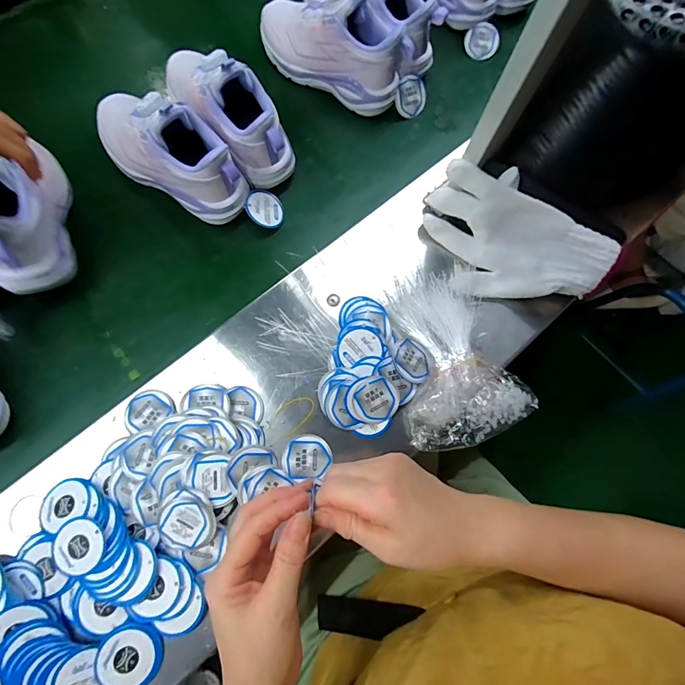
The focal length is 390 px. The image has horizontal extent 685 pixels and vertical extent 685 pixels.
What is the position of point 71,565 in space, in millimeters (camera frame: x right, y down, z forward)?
(-237, 195, 339)

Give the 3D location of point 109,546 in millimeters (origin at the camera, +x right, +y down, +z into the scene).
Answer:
(-207, 182, 344)

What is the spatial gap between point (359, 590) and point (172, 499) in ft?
0.759

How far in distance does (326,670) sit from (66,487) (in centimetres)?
31.7

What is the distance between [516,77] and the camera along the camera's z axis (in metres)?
0.315

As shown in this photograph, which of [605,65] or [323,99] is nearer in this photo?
[605,65]

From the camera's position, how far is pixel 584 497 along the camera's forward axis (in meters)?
1.485

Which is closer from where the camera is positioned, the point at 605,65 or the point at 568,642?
the point at 568,642

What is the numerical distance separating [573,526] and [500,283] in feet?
0.841

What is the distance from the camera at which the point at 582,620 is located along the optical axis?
0.251m

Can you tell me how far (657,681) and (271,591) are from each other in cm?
21.7

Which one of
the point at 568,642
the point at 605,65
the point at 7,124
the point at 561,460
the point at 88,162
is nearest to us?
the point at 568,642

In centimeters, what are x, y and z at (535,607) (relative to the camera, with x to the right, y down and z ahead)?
(13.6, 18.7, 27.2)

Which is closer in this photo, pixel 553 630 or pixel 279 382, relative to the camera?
pixel 553 630

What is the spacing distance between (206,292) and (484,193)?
331mm

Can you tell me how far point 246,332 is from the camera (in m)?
0.419

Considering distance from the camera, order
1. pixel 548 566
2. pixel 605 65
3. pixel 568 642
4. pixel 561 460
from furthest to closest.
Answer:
pixel 561 460
pixel 605 65
pixel 548 566
pixel 568 642

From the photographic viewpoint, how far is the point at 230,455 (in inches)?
14.41

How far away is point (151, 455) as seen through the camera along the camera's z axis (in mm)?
371

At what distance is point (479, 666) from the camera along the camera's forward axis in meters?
0.259

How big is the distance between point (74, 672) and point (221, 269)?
394mm

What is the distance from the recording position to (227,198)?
0.442 m

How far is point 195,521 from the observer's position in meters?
0.354
